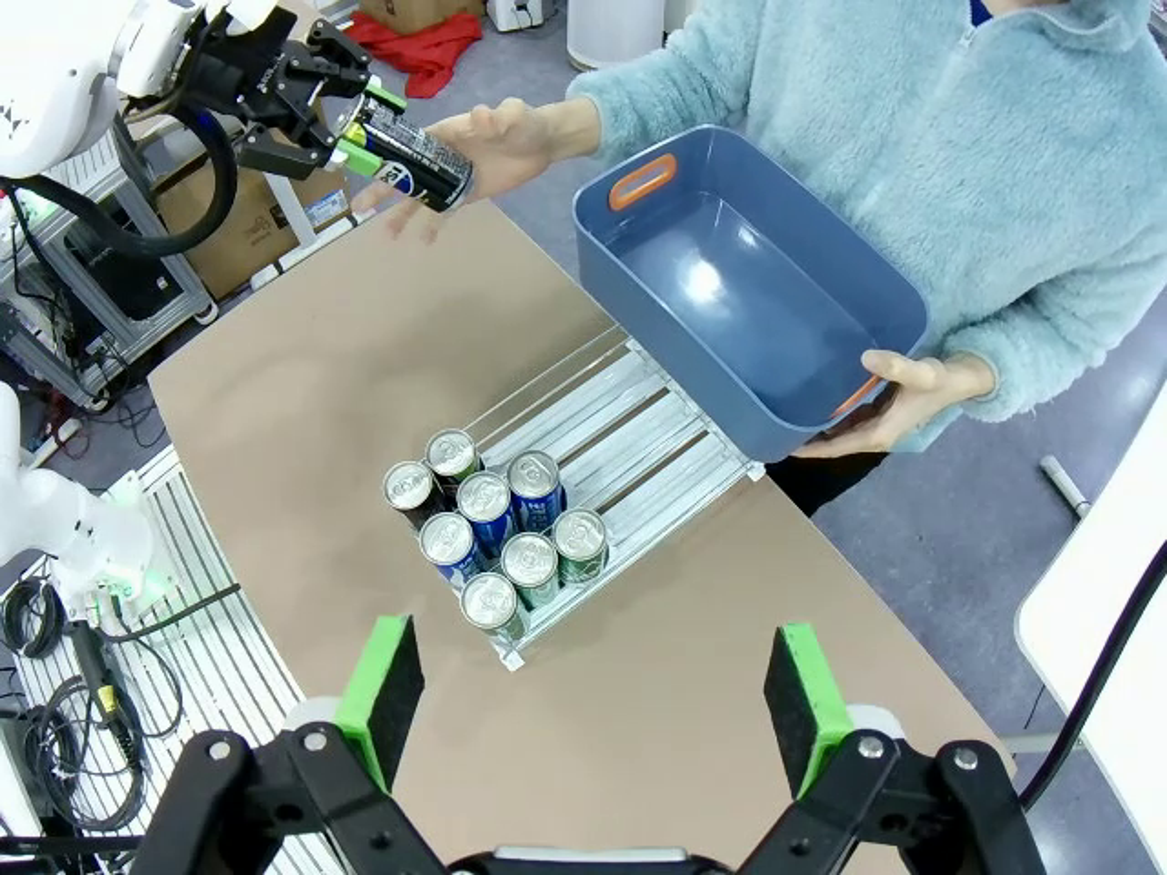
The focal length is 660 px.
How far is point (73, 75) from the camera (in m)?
0.286
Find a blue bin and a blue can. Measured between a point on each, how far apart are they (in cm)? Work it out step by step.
Blue bin: at (719, 263), depth ≈ 61.6 cm
Blue can: at (533, 474), depth ≈ 63.1 cm
Difference in the image plane ≈ 27.6 cm
Depth difference = 63.1 − 61.6 = 1.5 cm
Distance = √(difference in the image plane² + depth difference²) = √(27.6² + 1.5²) = 27.6 cm
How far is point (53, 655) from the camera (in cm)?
80.4
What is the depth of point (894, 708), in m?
0.662
